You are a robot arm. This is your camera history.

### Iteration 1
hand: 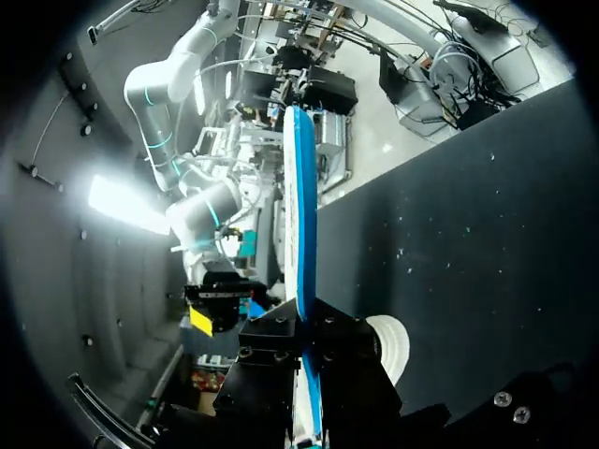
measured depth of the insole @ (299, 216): 3.1 inches

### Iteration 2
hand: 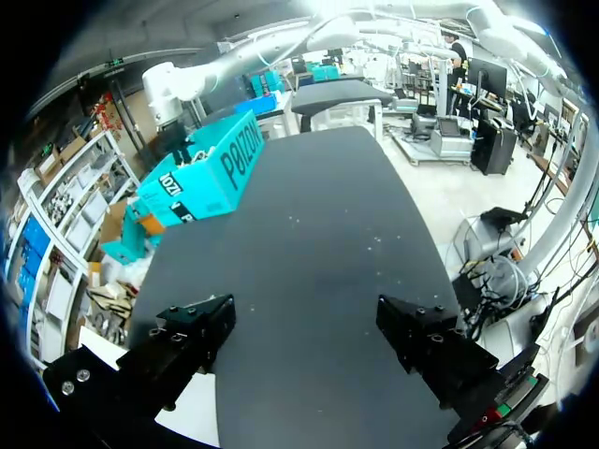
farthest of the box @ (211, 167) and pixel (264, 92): Pixel (264, 92)
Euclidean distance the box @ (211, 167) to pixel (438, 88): 89.3 inches
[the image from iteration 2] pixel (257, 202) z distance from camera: 18.6 inches
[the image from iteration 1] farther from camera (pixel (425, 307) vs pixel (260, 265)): Pixel (260, 265)
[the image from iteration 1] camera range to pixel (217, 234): 17.6 inches
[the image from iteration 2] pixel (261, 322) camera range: 10.9 inches
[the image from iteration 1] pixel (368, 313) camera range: 9.5 inches
